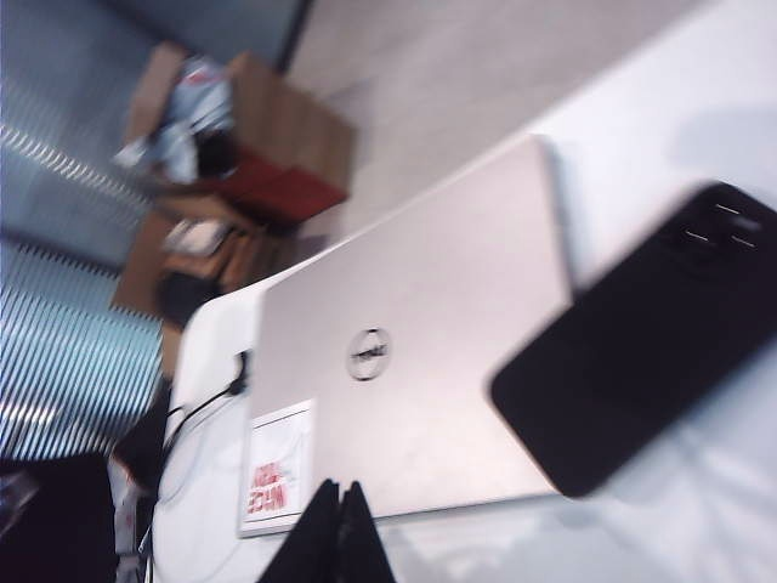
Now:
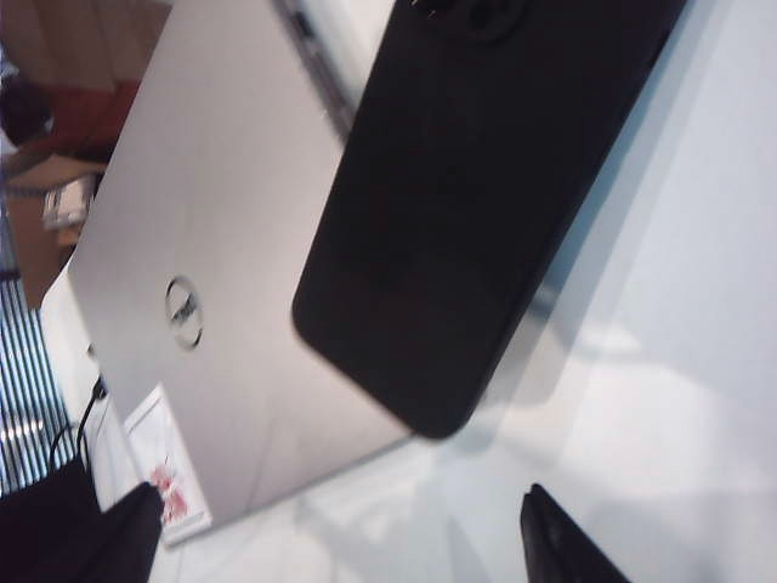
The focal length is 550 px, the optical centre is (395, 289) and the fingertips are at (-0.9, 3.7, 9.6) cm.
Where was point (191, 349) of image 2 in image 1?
[361, 381]
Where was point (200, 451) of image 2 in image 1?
[326, 460]
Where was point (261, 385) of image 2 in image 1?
[417, 426]
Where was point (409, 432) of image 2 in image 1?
[550, 487]
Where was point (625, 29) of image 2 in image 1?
out of view
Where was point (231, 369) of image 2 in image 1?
[394, 407]
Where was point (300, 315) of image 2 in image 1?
[498, 382]
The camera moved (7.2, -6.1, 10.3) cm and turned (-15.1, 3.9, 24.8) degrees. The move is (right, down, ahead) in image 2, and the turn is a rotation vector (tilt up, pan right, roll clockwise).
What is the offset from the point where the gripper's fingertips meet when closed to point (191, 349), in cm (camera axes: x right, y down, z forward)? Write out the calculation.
Match in image 1: (361, 381)
Lens distortion: small
Without the rotation = (361, 381) rotated by (15.1, -3.9, -24.8) degrees = (335, 253)
Parallax in x = 335 − 191 = 144 px
Pixels from centre = 335 − 395 = -60 px
Depth = (focal length × move right − pixels from centre × move ahead) ÷ parallax = (550 × 7.2 − (-60) × 10.3) ÷ 144 = (3960 − (-618)) ÷ 144 = 4578 ÷ 144 = 31.8 cm
Right of the camera = (x − centre x) × depth ÷ focal length = (191 − 395) × 31.8 ÷ 550 = -11.8 cm
Down from the camera = (y − centre y) × depth ÷ focal length = (349 − 289) × 31.8 ÷ 550 = 3.5 cm
From the fingertips = (right, down, depth) − fingertips = (-11.8, 3.5, 31.8) − (-0.9, 3.7, 9.6) = (-10.9, -0.2, 22.2) cm
If I closed now, would that point be between the fingertips? no
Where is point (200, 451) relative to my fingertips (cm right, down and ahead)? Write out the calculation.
Match in image 1: (326, 460)
Lens distortion: small
Without the rotation = (326, 460) rotated by (15.1, -3.9, -24.8) degrees = (338, 335)
Parallax in x = 338 − 200 = 138 px
Pixels from centre = 338 − 395 = -57 px
Depth = (focal length × move right − pixels from centre × move ahead) ÷ parallax = (550 × 7.2 − (-57) × 10.3) ÷ 138 = (3960 − (-587.1)) ÷ 138 = 4547.1 ÷ 138 = 33.0 cm
Right of the camera ≈ -11.6 cm
Down from the camera ≈ 9.6 cm
From the fingertips = (right, down, depth) − fingertips = (-11.6, 9.6, 33.0) − (-0.9, 3.7, 9.6) = (-10.7, 5.9, 23.4) cm
If I closed now, would that point be between the fingertips? no
